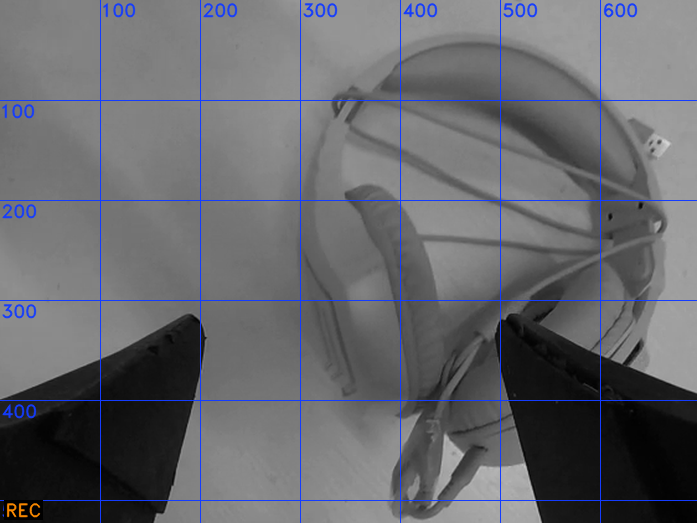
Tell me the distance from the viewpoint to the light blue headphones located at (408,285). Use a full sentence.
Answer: The light blue headphones located at (408,285) sit 20.7 centimetres from the camera.
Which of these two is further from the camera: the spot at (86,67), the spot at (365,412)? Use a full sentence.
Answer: Comparing how far the spot at (86,67) and the spot at (365,412) are from the camera, the farther is the spot at (86,67).
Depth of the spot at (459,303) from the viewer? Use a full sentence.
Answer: From where the picture was taken, the spot at (459,303) is about 29.6 centimetres away.
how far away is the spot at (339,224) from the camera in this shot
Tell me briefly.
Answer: The spot at (339,224) is at a depth of 22.1 centimetres.
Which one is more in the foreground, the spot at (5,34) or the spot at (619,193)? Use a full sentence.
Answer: Comparing the spot at (5,34) with the spot at (619,193), the nearer to the camera is the spot at (619,193).
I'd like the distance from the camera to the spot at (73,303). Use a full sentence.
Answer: The z-distance from the camera to the spot at (73,303) is 29.9 centimetres.
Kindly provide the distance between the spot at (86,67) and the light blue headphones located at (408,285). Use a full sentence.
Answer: As the crow flies, the spot at (86,67) to the light blue headphones located at (408,285) is 26.0 centimetres.
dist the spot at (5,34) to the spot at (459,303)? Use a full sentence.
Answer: Between the spot at (5,34) and the spot at (459,303), the distance is 34.0 centimetres.
